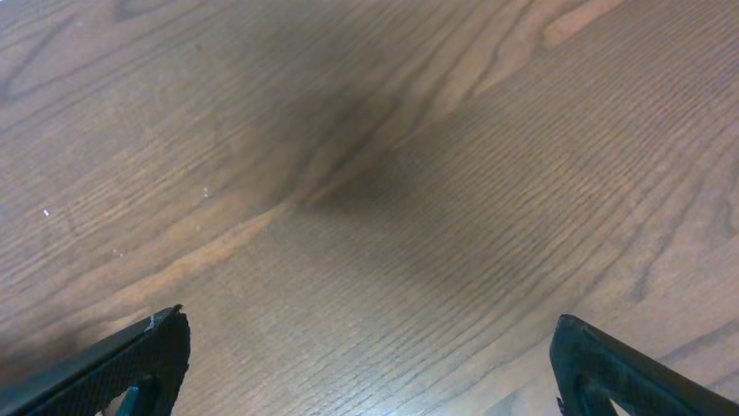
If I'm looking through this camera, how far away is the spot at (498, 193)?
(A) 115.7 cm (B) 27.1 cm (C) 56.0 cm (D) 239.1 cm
B

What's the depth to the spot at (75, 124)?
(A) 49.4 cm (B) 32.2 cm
B

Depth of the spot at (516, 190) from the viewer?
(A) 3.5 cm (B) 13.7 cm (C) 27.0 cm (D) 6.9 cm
C

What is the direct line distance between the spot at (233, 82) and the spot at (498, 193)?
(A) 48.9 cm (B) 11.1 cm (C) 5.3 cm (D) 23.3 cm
D

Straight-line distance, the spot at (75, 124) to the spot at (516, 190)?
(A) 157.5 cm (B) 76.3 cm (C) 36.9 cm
C

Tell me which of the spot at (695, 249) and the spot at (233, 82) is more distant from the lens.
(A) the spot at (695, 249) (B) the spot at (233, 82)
B

